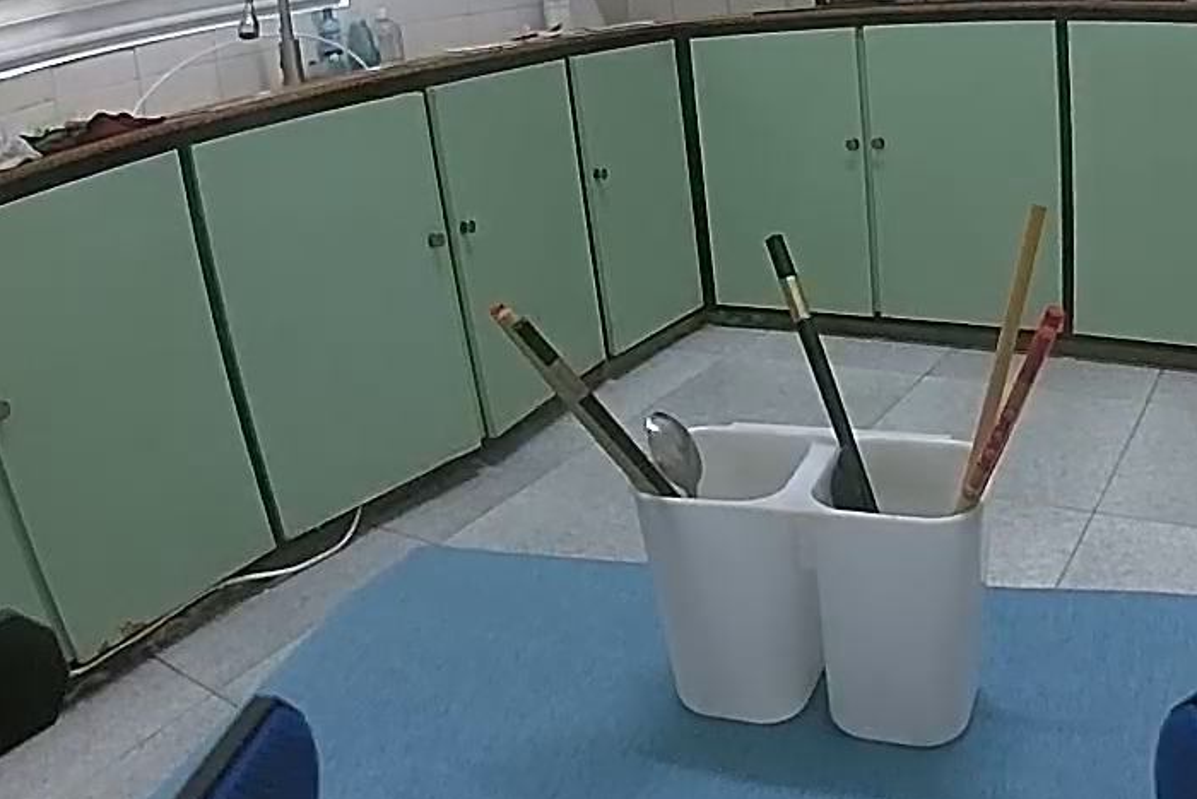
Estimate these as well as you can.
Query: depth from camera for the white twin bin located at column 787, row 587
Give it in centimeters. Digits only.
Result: 44.2
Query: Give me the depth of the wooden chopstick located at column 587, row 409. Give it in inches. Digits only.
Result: 16.6
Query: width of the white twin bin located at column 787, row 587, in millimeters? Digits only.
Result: 140
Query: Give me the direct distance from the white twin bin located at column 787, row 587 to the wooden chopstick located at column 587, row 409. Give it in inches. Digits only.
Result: 4.4
